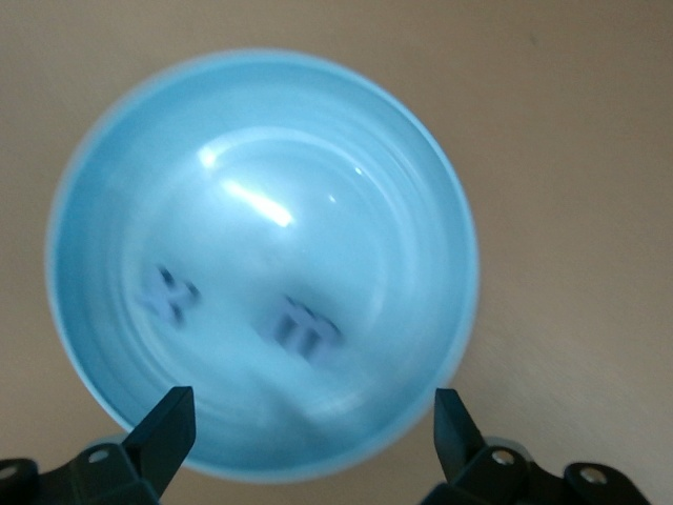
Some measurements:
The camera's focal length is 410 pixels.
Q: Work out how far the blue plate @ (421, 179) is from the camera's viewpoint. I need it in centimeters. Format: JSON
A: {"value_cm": 20.2}
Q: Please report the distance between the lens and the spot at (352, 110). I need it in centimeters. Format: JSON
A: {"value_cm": 20.2}
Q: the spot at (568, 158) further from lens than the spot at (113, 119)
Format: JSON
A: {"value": true}
